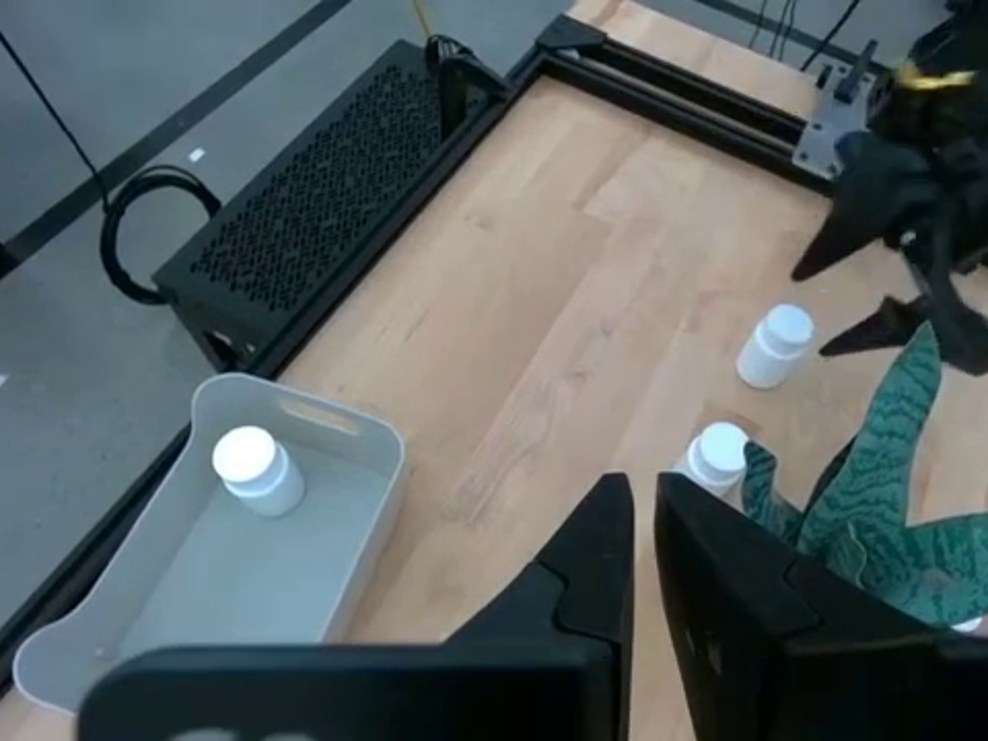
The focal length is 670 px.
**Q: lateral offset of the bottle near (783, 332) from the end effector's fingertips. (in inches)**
Maybe 5.7 in right.

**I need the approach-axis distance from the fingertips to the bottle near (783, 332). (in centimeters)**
38.6 cm along the approach axis.

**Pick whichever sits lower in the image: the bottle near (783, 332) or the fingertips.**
In the image, the fingertips appear lower than the bottle near (783, 332).

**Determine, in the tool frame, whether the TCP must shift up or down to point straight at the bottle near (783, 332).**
The gripper should go down.

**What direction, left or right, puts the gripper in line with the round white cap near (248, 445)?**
Left!

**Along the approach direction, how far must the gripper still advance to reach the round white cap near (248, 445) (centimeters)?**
I'd say 26.5 cm.

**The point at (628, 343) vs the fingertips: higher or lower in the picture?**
The point at (628, 343) is higher in the picture.

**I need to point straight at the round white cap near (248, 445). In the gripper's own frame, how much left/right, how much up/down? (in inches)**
It's 8.2 in left and 4.7 in down.

